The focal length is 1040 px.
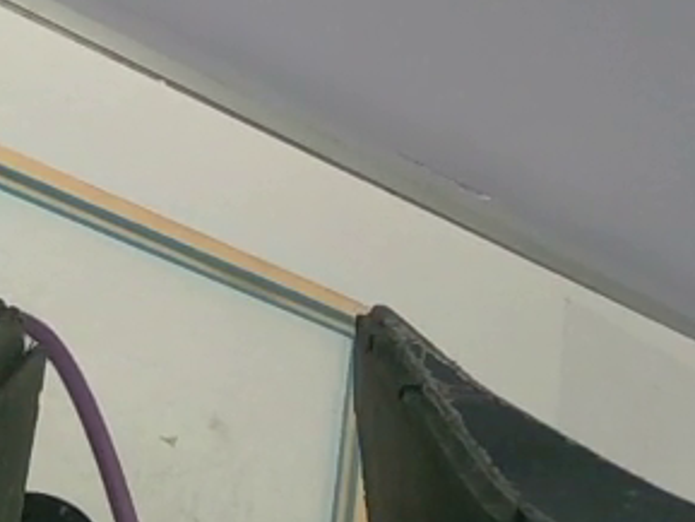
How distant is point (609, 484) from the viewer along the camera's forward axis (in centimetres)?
8.7

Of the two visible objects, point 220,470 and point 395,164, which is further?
point 395,164

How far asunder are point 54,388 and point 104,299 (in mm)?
76

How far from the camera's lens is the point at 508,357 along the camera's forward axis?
885 millimetres

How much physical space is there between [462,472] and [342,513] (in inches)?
25.87

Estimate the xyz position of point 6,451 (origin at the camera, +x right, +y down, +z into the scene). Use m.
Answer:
(-0.043, 0.024, 0.127)

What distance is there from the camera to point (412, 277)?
866mm

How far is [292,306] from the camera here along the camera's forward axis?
0.783 meters

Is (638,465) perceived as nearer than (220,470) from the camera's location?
No

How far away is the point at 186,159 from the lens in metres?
0.792

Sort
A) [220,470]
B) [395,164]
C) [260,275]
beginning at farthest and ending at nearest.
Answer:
1. [395,164]
2. [260,275]
3. [220,470]

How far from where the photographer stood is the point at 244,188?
810 millimetres

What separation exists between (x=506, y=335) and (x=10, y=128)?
1.439 feet

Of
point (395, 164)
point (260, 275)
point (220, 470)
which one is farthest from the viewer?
point (395, 164)

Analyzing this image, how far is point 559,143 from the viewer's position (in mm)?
867

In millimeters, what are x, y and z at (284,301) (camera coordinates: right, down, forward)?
(-49, 30, 781)

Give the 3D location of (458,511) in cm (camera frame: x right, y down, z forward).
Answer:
(0.8, 1.9, 8.4)

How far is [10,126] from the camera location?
2.351 ft

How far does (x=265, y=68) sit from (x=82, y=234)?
0.708 ft

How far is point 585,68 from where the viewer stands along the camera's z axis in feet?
2.611

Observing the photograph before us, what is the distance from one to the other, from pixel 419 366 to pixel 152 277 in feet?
2.065

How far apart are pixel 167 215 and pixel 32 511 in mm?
421
